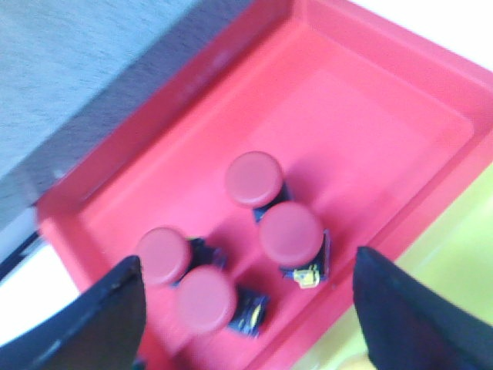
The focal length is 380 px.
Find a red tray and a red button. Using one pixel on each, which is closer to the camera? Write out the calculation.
Red tray: pixel (373, 117), depth ≈ 31.2 cm
Red button: pixel (290, 229), depth ≈ 21.7 cm
Compare the depths: 21.7 < 31.2
Closer to the camera: red button
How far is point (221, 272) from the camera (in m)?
0.222
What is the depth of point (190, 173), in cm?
34.4
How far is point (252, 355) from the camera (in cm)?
27.1
